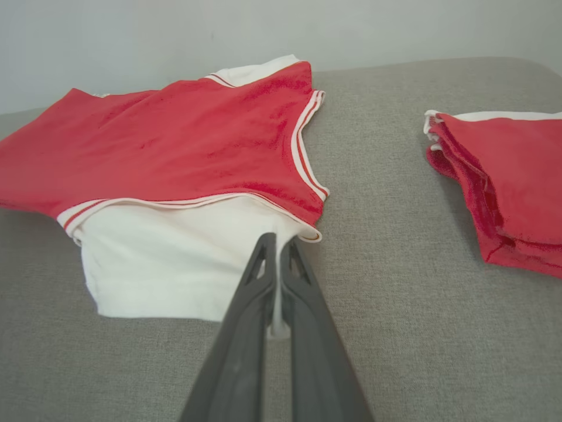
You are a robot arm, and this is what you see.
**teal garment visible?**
No

**Where in the image can you see any garment?**
(171, 146)

**The spot at (464, 244) is how far from the camera?**
21.6 cm

